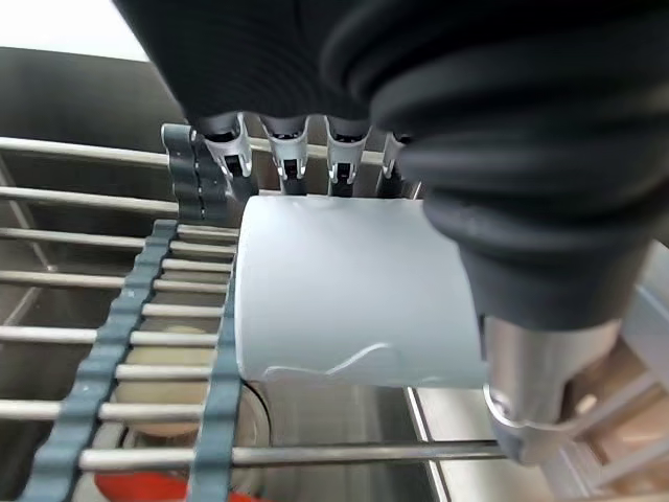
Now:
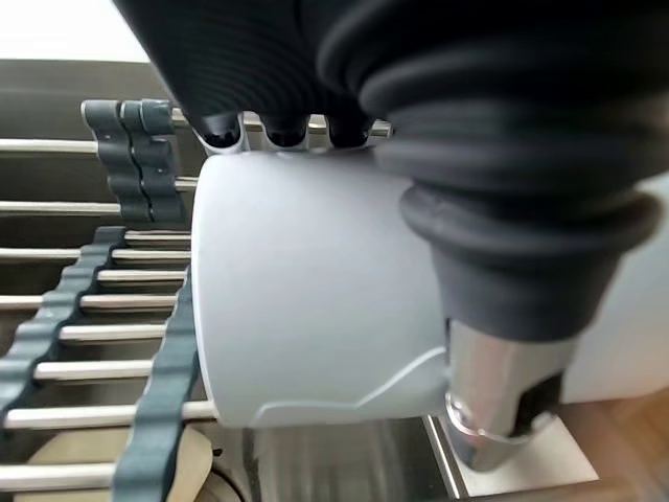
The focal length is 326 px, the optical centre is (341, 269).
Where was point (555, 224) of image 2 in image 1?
on the gripper
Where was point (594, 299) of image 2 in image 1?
on the gripper
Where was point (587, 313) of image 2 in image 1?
on the gripper
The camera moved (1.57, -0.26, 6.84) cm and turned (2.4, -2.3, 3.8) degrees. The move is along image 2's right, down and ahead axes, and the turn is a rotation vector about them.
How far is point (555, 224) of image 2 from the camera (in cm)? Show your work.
Same point in image 1: it moves with the camera, so can't triangulate
Depth ~ 4.8 cm
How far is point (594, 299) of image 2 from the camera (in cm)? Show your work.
Same point in image 1: it moves with the camera, so can't triangulate
Depth ~ 5.8 cm
